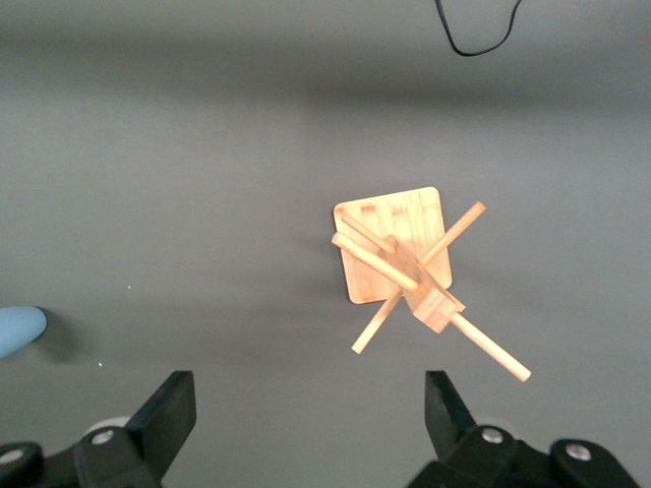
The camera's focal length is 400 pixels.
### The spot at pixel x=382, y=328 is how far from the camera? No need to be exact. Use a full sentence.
The distance between the lens and the spot at pixel x=382, y=328 is 25 inches.

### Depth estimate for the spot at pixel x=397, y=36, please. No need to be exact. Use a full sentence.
The distance between the camera and the spot at pixel x=397, y=36 comes out to 23 inches.

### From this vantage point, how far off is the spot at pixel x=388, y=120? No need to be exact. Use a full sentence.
Measured from the camera, the spot at pixel x=388, y=120 is 23 inches away.

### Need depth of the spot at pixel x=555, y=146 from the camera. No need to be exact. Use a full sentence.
The spot at pixel x=555, y=146 is at a depth of 23 inches.

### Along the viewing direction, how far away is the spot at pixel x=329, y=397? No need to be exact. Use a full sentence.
The camera sees the spot at pixel x=329, y=397 at a depth of 26 inches.

